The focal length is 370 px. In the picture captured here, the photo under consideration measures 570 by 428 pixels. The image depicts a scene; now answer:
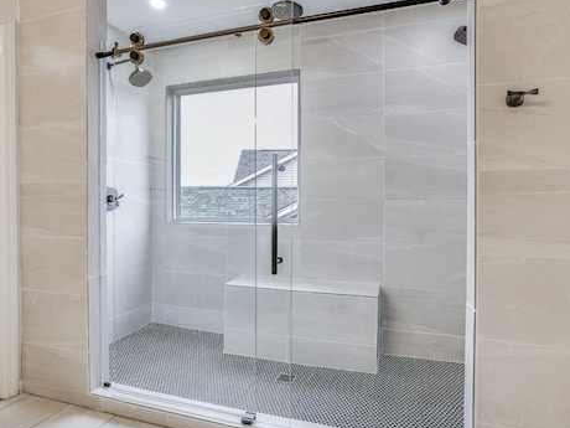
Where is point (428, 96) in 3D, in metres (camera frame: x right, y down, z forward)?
(0.95, -0.78, 2.45)

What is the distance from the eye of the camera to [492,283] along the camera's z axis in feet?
4.28

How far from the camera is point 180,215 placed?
2.12 metres

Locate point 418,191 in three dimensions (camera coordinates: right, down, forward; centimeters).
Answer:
(89, -15, 247)

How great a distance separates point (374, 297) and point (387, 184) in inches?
30.4

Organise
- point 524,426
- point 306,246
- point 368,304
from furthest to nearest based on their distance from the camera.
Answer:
point 306,246 → point 368,304 → point 524,426

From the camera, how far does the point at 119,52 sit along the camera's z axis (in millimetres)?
1894

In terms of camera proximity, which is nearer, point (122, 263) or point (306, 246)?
point (122, 263)

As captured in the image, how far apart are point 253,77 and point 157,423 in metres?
1.75

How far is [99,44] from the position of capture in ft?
6.29

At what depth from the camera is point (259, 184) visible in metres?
1.93

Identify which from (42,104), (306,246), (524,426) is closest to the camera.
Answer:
(524,426)

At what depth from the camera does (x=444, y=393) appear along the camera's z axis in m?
2.05

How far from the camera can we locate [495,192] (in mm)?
1297

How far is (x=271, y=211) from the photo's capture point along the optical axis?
2.01 meters

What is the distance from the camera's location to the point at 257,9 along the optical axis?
5.69 feet

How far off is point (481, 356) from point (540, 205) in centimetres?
56

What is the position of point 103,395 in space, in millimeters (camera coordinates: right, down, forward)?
(-920, 915, 1842)

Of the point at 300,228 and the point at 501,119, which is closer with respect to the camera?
the point at 501,119

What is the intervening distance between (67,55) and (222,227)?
120 cm

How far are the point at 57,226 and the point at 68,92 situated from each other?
696mm

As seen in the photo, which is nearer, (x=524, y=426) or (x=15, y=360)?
(x=524, y=426)

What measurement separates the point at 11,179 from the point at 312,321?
1.91m
